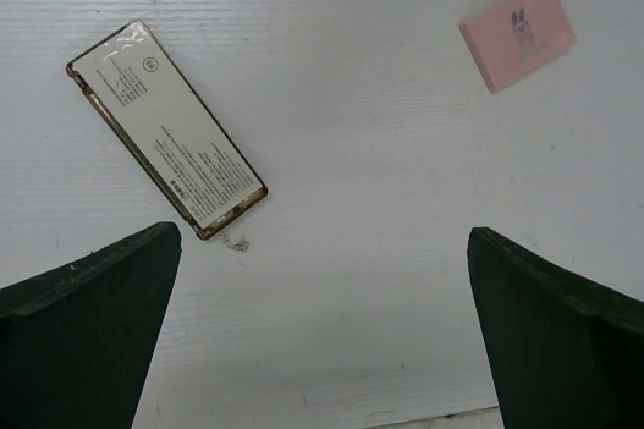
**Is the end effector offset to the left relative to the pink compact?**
yes

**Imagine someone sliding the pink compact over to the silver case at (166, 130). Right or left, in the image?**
left

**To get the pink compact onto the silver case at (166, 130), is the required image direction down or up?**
down

